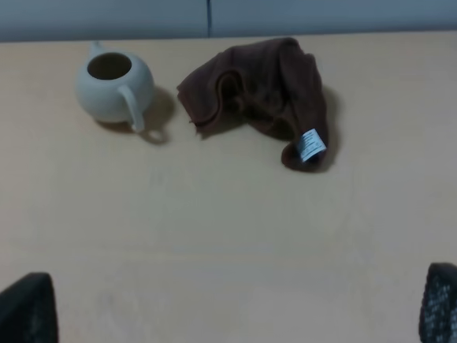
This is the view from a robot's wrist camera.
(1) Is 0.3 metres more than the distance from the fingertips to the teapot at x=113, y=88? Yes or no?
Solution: no
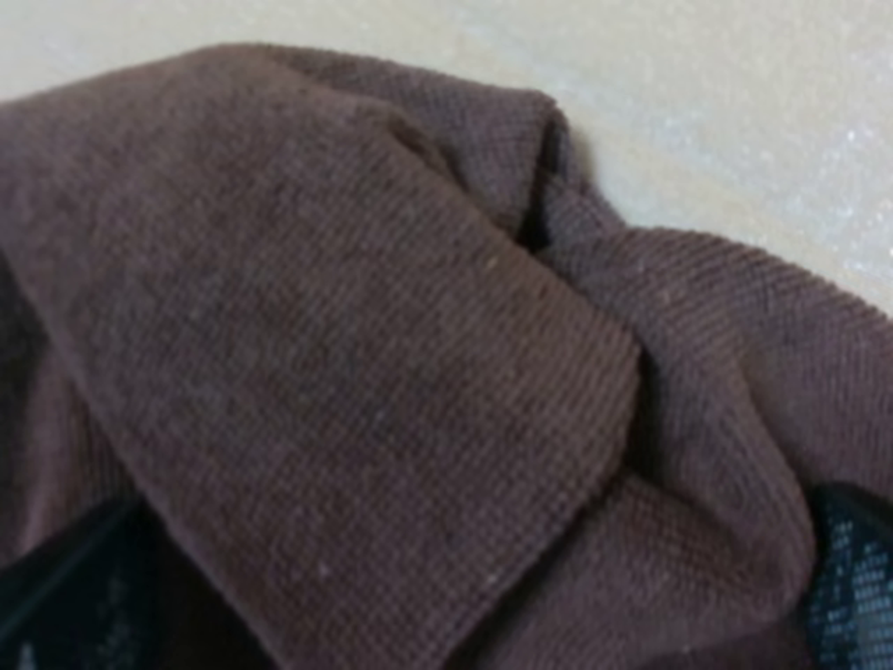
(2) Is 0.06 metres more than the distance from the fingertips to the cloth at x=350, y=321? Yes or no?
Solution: yes
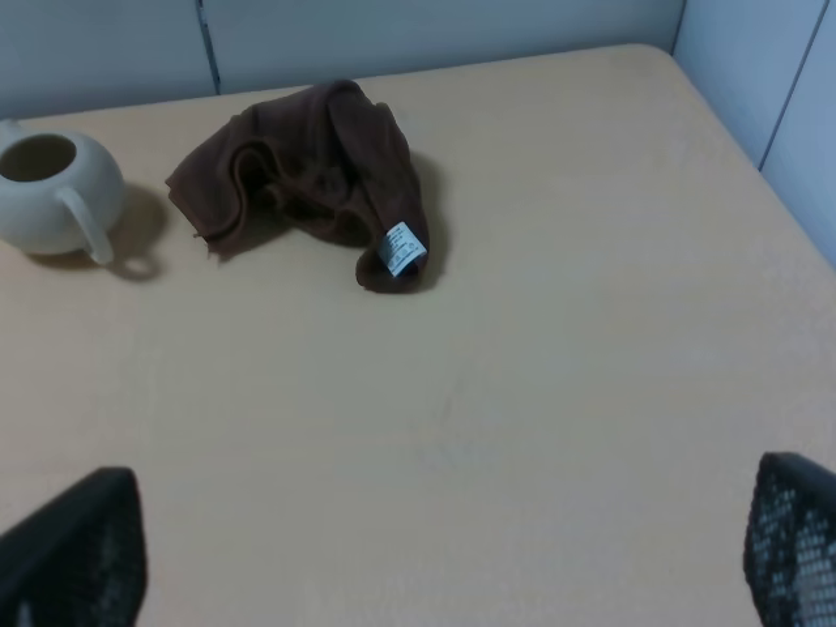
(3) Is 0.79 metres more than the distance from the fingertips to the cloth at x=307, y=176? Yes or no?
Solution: yes
